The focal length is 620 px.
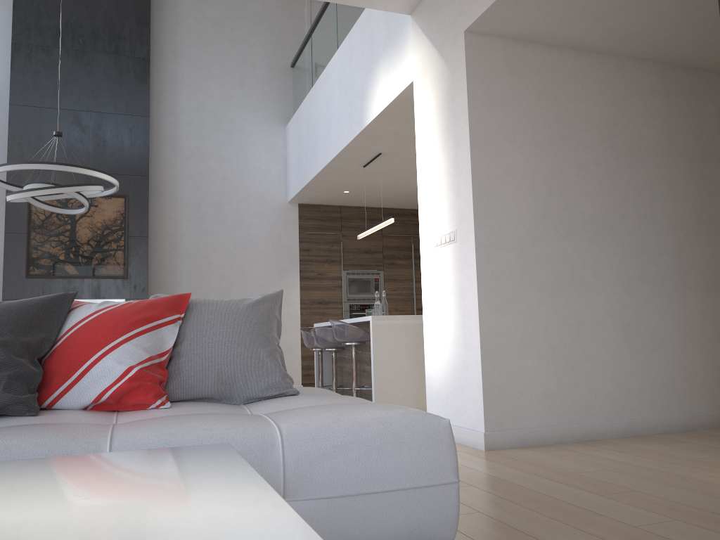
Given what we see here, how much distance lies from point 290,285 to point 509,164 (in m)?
4.81

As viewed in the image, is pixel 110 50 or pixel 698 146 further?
pixel 110 50

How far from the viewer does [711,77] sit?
14.7ft

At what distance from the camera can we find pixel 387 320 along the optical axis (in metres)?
5.31

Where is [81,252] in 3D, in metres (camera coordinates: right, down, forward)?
(-3.16, -0.20, 7.08)

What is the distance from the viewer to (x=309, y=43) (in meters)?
7.72

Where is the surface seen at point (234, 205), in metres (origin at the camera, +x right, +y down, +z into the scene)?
(-1.62, -0.83, 8.06)

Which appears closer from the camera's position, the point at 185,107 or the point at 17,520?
the point at 17,520

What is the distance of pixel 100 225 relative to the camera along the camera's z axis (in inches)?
282

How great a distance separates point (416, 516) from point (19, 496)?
3.69ft

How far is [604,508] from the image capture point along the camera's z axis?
2.28m

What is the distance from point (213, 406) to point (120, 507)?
136cm

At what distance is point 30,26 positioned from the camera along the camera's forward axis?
23.6 feet

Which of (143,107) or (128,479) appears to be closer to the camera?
(128,479)

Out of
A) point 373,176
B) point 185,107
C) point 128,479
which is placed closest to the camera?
point 128,479

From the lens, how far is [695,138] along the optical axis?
172 inches

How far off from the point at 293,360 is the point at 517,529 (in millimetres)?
6188

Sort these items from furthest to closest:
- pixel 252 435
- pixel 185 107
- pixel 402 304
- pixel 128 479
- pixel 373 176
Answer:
1. pixel 402 304
2. pixel 185 107
3. pixel 373 176
4. pixel 252 435
5. pixel 128 479

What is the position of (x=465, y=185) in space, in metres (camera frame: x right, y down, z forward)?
(0.64, -0.51, 3.78)

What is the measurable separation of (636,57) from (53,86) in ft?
20.4

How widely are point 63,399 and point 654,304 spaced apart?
354cm

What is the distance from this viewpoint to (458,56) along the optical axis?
3.88 metres

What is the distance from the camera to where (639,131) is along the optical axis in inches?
165
